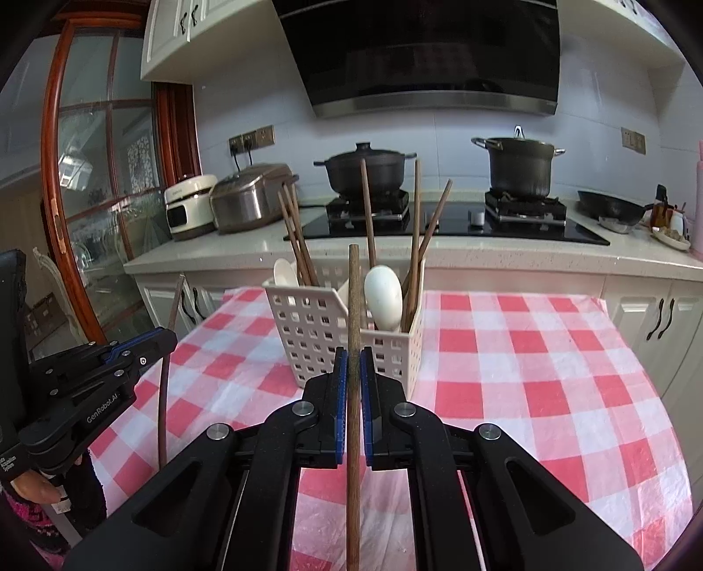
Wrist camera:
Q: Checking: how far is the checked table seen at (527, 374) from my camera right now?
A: 28.5 cm.
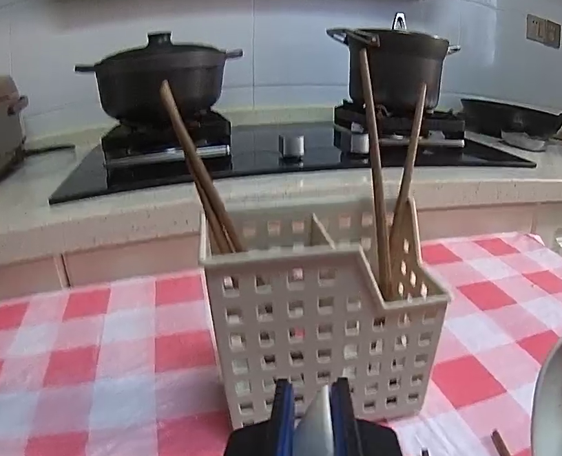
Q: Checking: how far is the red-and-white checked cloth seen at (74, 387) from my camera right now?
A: 32.6 cm.
